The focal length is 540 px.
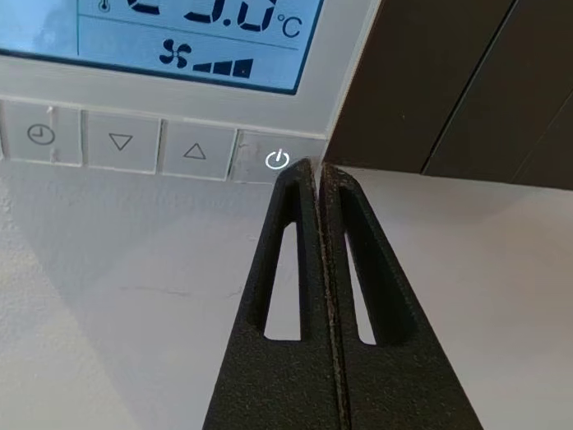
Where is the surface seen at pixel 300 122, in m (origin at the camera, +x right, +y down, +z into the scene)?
(0.003, -0.019, 0.111)

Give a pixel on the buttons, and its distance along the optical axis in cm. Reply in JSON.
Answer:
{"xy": [119, 141], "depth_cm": 10.9}

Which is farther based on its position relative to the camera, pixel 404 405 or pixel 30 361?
pixel 30 361

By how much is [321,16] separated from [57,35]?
0.155ft

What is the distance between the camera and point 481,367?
0.734 ft

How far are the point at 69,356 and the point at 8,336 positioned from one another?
0.021 m

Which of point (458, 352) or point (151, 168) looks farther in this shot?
point (458, 352)

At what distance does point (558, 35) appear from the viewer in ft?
0.368

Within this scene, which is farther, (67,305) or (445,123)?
(67,305)

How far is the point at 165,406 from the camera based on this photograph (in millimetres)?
213

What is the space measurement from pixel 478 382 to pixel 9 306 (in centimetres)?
18.6

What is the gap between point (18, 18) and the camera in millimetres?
89

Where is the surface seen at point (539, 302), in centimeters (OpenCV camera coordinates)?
(9.3, 3.2, 19.9)

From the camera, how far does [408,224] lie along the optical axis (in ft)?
0.530

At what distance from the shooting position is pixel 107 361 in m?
0.188

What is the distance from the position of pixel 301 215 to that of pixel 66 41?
0.179ft

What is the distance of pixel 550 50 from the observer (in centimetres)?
11.5

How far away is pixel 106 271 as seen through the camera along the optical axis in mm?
158
